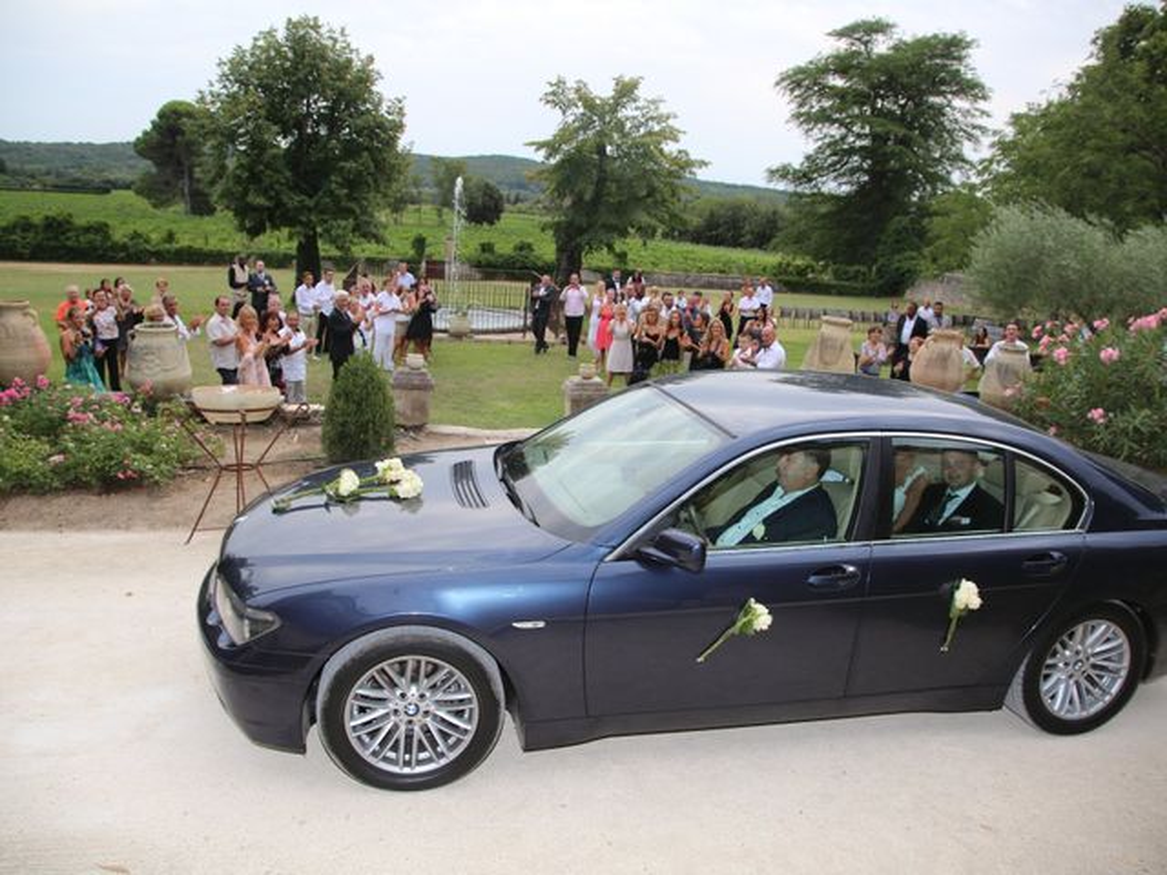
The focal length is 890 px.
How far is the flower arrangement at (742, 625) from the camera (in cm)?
387.9
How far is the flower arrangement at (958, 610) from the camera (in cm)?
409.8
